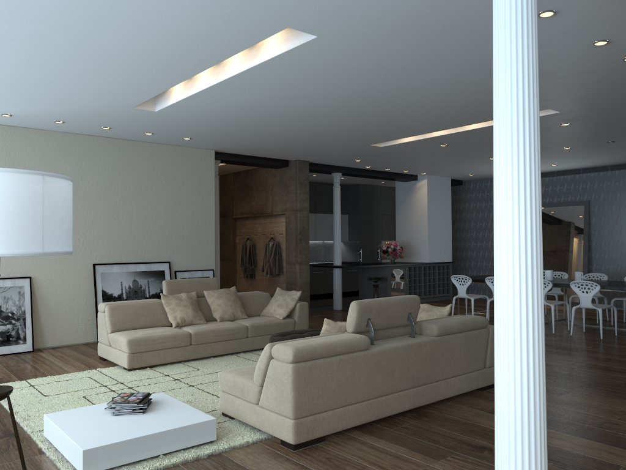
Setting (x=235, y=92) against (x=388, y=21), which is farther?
(x=235, y=92)

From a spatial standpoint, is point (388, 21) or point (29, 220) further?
point (388, 21)

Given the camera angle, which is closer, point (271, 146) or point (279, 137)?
point (279, 137)

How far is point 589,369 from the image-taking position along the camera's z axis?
593cm

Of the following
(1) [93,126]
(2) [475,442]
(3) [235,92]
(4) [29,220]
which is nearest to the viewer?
(4) [29,220]

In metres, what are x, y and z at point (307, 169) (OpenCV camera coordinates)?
(-0.10, -1.25, 10.43)

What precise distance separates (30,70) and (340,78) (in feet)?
9.34

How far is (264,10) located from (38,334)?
576 cm

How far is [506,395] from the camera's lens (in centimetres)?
196

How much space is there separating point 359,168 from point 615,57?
721cm

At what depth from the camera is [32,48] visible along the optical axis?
172 inches

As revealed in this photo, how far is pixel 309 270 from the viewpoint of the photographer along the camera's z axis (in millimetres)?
10408

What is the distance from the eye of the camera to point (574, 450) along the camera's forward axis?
12.0ft

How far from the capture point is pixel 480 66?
4.92 metres

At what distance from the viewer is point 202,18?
382 cm

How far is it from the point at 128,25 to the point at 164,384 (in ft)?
10.9

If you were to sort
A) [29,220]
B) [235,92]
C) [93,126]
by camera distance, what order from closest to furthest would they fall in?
1. [29,220]
2. [235,92]
3. [93,126]

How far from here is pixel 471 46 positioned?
14.5ft

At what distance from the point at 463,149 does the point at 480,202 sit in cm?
478

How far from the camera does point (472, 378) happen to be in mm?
4957

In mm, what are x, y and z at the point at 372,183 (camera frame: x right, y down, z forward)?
(1602, -1372, 14567)

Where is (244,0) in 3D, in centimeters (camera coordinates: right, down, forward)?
(-45, -153, 356)

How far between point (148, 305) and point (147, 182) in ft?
7.94
